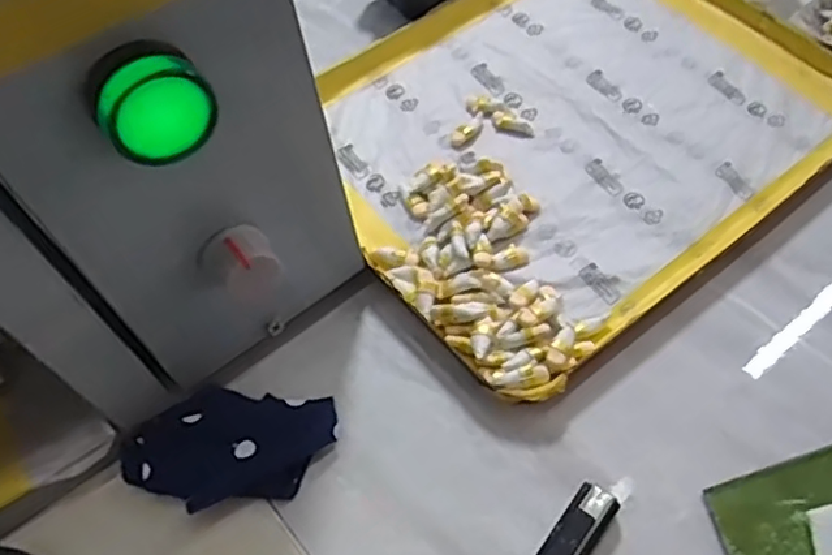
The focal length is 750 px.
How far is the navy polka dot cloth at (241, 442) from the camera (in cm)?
28.1
